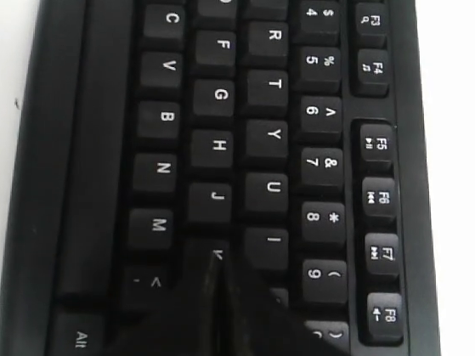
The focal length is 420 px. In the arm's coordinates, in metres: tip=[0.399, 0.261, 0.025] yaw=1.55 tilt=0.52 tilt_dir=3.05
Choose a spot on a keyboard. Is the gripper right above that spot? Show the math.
Keyboard: pixel (251, 126)
Going straight down, the gripper lands at: (216, 297)
Offset right in the picture ≈ 0.012 m
Offset up in the picture ≈ 0.058 m
Picture right, in the arm's axes = (cos(yaw), sin(yaw)) = (cos(1.55), sin(1.55)) = (0.021, 1.000)
Picture up, in the arm's axes = (-sin(yaw), cos(yaw)) = (-1.000, 0.021)
Move = offset right × picture right + offset up × picture up = 0.012 × (0.021, 1.000) + 0.058 × (-1.000, 0.021) = (-0.058, 0.013) m
New position = tip + move = (0.399, 0.261) + (-0.058, 0.013) = (0.341, 0.274) m
Length of the move = √((-0.058)² + 0.013²) = 0.059 m
Lined up (within 0.02 m)? 0.059 ≥ 0.02, so no
